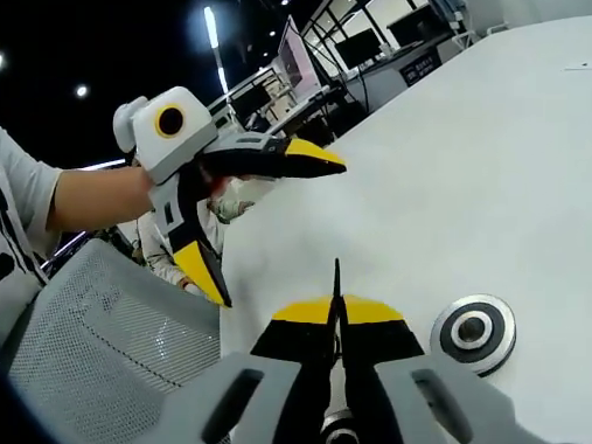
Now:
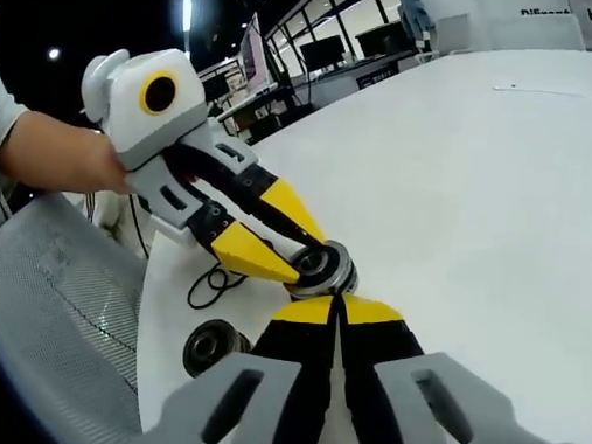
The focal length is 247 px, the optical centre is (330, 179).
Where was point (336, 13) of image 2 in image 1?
[362, 7]
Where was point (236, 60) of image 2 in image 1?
[271, 68]
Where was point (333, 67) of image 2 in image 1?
[372, 61]
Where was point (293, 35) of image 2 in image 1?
[324, 35]
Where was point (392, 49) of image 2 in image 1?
[428, 34]
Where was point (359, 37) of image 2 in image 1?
[390, 28]
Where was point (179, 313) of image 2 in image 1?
hidden
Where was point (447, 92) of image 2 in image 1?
[519, 76]
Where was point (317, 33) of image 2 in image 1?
[347, 30]
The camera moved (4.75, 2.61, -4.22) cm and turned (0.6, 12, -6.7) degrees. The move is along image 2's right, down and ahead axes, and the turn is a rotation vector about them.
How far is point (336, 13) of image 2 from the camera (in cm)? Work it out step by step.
Same point in image 1: (362, 7)
Lens distortion: too large to triangulate
Depth by eye ~ 347.1 cm
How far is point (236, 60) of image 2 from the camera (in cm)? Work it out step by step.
Same point in image 1: (271, 68)
Lens distortion: too large to triangulate
Depth by eye ~ 477.0 cm
